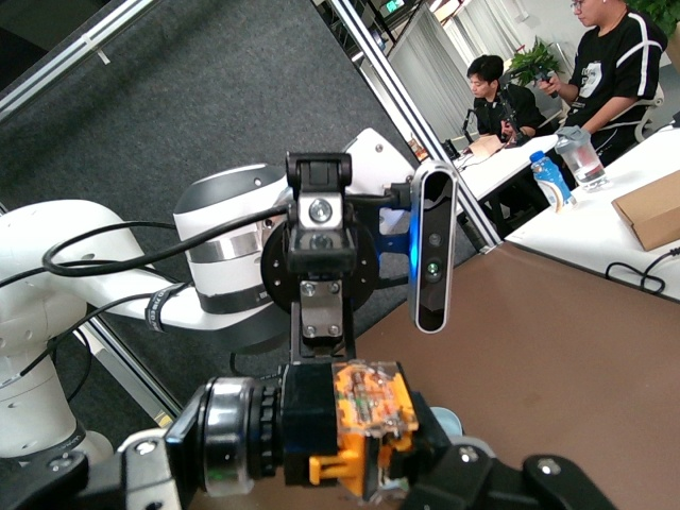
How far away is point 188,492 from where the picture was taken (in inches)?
4.76

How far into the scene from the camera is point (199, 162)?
131.5cm

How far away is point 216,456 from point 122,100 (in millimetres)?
1428

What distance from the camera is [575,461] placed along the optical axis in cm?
54.8

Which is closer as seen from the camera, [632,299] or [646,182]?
[632,299]

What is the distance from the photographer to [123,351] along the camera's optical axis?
4.281 ft

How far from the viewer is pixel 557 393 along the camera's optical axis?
2.179 ft

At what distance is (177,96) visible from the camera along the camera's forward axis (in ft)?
4.179

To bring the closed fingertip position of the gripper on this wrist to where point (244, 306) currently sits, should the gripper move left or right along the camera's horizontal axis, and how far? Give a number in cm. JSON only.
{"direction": "left", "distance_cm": 6.4}

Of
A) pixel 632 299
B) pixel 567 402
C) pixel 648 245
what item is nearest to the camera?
pixel 567 402

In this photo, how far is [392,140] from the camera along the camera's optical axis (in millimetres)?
1318

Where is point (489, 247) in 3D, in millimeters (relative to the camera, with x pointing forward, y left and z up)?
(1315, -469, 32)

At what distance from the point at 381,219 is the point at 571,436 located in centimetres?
52.4

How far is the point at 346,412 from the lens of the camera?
125 mm

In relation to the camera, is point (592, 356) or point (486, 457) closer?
point (486, 457)

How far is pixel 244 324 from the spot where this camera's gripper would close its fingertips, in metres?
0.171

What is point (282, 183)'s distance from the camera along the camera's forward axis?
0.301 meters

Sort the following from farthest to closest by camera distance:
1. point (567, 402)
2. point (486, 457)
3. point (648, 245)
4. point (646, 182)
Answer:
point (646, 182) → point (648, 245) → point (567, 402) → point (486, 457)

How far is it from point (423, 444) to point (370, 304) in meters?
1.271

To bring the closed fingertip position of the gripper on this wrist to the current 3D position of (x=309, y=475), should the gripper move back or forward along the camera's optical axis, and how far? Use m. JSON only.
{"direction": "back", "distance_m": 0.044}

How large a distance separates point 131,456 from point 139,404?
144.0cm

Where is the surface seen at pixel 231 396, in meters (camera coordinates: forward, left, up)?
(0.126, 0.034, -0.043)

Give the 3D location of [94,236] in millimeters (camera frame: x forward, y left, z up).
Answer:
(443, 270, 22)

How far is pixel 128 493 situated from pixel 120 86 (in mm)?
1450

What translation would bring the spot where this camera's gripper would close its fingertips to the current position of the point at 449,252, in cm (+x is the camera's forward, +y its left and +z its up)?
(7.9, -7.4, 6.3)

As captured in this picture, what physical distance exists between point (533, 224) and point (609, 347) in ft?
2.139

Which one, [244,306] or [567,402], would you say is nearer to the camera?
[244,306]
